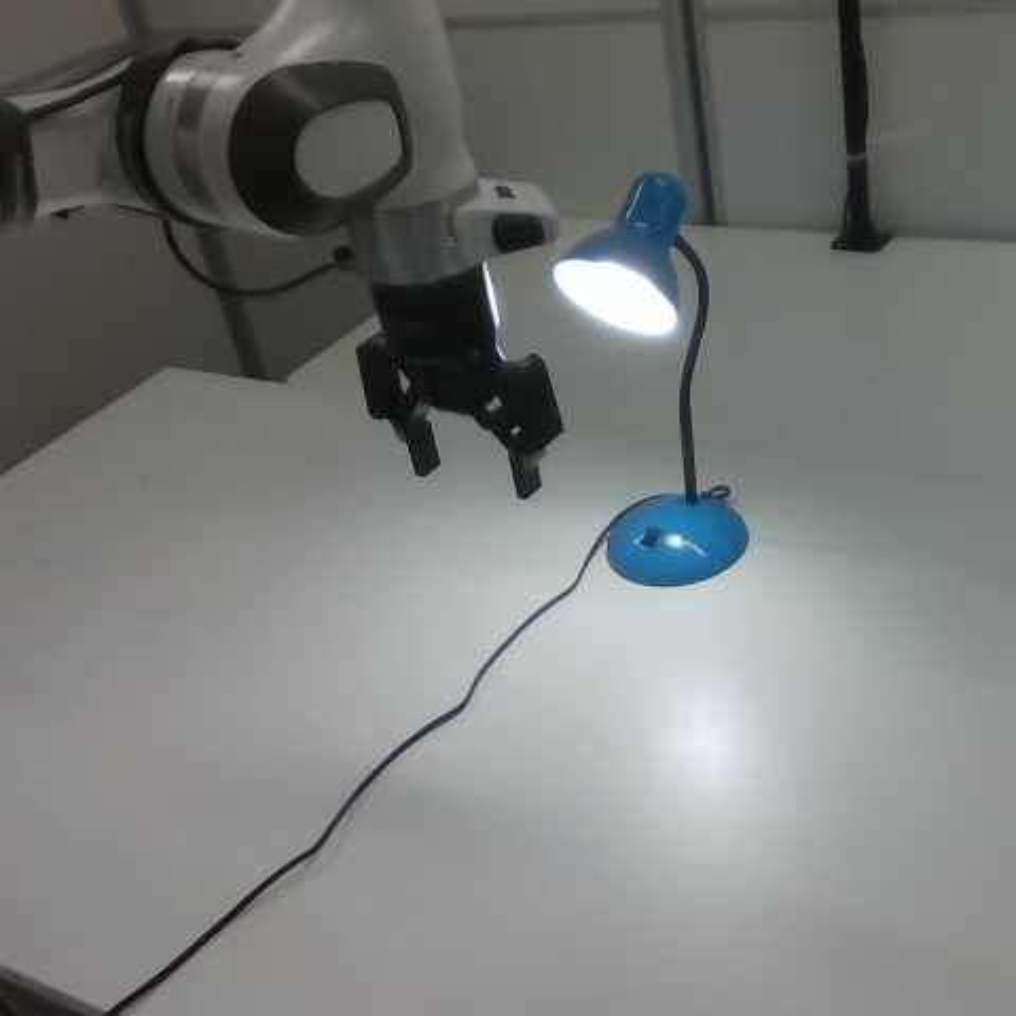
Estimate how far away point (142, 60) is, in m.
0.72
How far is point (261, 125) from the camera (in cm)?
65.5
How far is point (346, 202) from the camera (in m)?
0.70
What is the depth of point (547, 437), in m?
0.85
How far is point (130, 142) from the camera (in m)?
0.70
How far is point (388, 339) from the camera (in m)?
0.82
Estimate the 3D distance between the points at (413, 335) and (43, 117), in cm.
23.4
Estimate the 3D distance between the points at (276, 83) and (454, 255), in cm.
15.5
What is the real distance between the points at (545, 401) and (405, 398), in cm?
10.5
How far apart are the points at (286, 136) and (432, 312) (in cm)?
16.4
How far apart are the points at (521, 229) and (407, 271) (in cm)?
7.5
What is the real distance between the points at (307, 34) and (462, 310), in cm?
18.8
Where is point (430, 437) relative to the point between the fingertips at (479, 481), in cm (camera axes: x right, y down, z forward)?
-3.7, -3.2, 1.3
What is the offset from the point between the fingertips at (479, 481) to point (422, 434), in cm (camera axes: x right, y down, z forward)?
-4.1, -3.3, 0.4
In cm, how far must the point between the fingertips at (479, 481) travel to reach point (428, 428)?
5.4
